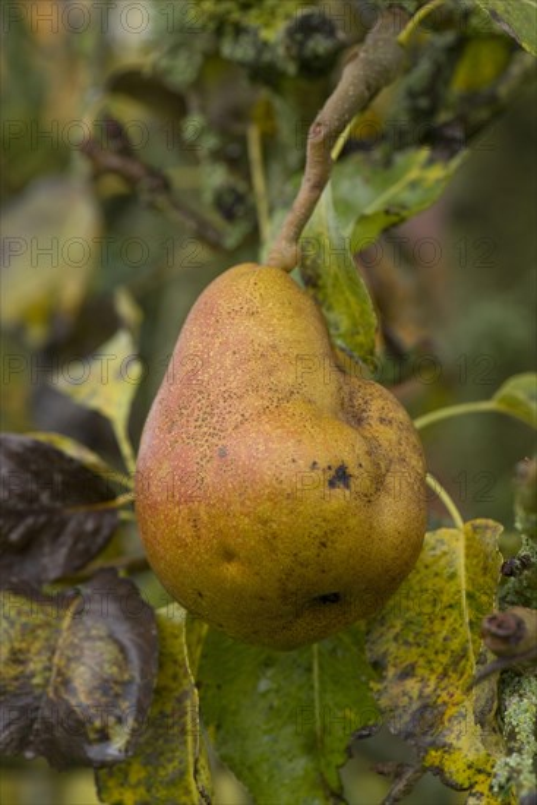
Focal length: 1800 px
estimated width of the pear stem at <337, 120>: 0.7cm.
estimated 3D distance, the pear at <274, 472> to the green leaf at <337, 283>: 7.5cm.
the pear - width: 6.4cm.
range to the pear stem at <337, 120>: 43.1cm.
